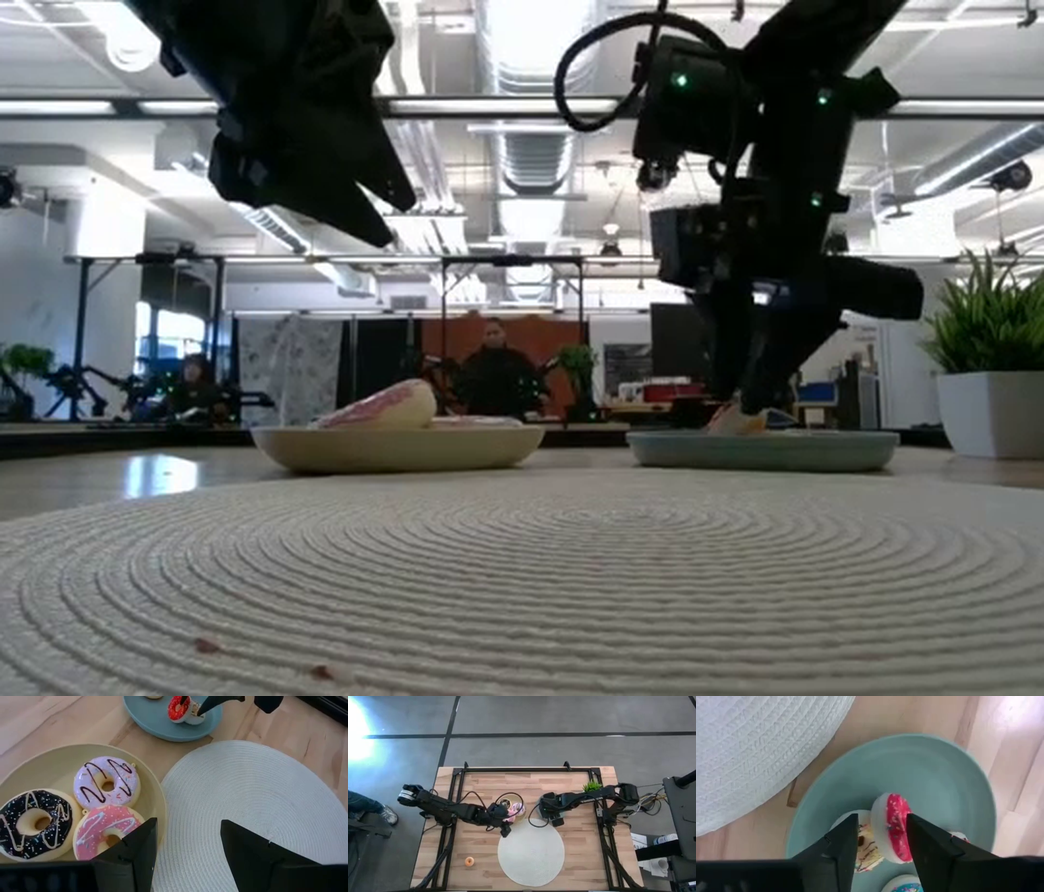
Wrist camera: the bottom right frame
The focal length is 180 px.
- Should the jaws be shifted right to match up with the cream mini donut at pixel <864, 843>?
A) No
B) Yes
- A
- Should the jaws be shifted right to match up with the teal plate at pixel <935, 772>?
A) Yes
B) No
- A
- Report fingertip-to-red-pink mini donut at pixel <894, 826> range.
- 6 mm.
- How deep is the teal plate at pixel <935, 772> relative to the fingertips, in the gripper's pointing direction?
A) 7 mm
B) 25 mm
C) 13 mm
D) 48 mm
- D
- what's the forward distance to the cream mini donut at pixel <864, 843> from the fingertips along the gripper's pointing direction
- 10 mm.
